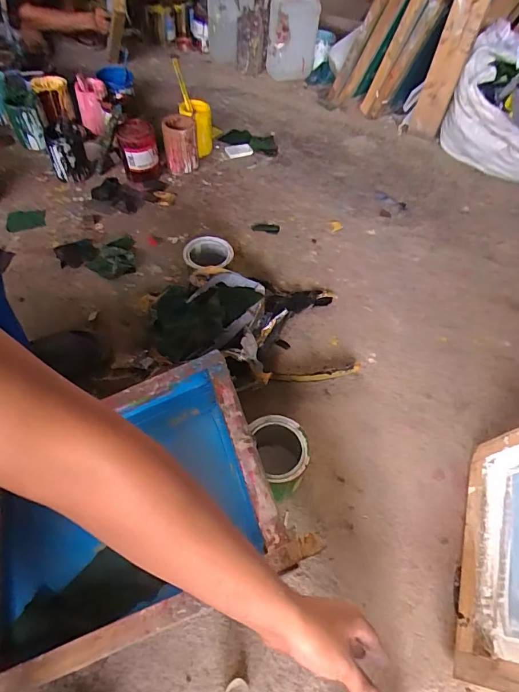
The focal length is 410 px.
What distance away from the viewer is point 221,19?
4.880 ft

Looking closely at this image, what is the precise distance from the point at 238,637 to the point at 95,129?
1.355m

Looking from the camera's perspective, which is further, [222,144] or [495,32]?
[495,32]

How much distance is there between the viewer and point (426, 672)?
58.9cm

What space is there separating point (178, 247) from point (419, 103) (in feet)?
3.116

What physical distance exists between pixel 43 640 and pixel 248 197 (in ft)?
3.497

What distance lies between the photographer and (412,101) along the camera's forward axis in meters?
1.462

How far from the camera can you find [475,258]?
109.7 centimetres

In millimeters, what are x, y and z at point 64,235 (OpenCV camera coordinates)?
(-506, -287, 1060)

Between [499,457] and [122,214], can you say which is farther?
[122,214]

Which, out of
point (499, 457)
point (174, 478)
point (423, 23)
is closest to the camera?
point (174, 478)

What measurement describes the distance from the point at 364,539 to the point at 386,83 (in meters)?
1.432

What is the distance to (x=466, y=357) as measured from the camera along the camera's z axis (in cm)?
90.5

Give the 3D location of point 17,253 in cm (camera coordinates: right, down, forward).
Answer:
(-58.6, -22.3, 99.1)

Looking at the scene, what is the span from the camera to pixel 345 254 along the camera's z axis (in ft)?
3.511

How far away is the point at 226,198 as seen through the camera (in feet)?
3.842

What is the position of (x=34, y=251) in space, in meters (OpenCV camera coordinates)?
(-0.553, -0.231, 1.006)

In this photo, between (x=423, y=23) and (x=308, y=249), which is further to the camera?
(x=423, y=23)

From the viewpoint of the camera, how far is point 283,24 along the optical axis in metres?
1.447

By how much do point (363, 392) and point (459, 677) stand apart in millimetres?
464

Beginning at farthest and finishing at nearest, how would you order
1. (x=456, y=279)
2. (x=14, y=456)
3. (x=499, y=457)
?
(x=456, y=279), (x=499, y=457), (x=14, y=456)

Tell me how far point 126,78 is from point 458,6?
38.26 inches

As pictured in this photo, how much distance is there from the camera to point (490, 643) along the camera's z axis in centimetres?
57.6
